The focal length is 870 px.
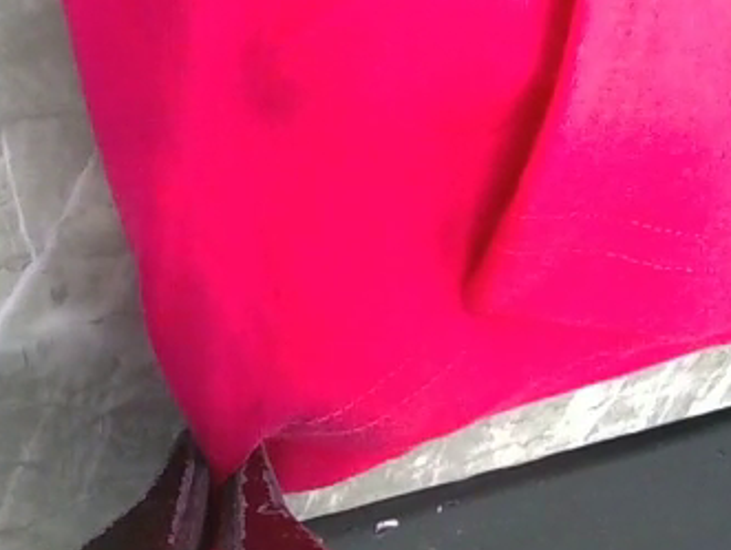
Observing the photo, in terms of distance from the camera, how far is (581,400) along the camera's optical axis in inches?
7.83

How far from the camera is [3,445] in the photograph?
0.420 ft

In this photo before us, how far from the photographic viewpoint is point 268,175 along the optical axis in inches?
5.14

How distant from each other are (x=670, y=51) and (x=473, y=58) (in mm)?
38

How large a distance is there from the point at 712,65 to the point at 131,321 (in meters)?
0.111

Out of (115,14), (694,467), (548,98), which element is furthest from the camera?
(694,467)

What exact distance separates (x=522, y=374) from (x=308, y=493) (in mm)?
48

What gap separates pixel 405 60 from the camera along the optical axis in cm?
13.7

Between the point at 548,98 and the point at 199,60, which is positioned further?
the point at 548,98

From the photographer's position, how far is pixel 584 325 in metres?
0.171

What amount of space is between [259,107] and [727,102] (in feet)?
0.300

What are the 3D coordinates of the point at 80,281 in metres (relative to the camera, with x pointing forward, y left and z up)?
(0.126, 0.043, -0.001)

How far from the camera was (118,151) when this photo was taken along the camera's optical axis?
0.119m

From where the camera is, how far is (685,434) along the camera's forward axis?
22.5 cm

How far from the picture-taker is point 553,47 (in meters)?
0.147

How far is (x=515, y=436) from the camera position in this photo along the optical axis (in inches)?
7.55

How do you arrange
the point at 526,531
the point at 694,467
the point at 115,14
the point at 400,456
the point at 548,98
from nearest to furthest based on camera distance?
the point at 115,14
the point at 548,98
the point at 400,456
the point at 526,531
the point at 694,467

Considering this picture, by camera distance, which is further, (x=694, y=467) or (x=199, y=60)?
(x=694, y=467)

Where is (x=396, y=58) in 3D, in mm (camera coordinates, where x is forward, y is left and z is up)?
(135, -4, 32)

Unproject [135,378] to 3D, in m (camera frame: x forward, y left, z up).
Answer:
(0.136, 0.037, -0.017)

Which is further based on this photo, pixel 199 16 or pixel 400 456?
pixel 400 456

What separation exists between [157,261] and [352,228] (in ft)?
0.108
